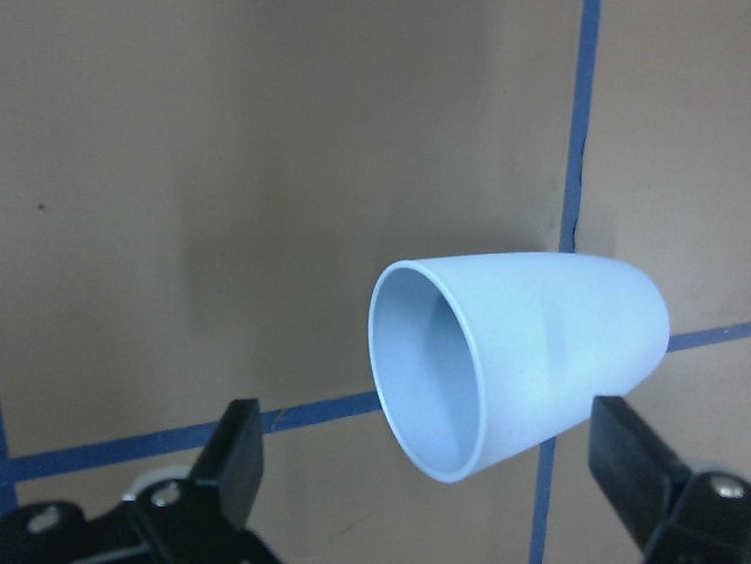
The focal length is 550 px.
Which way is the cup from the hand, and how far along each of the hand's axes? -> Right: 2.2 cm / up: 1.6 cm / forward: 1.2 cm.
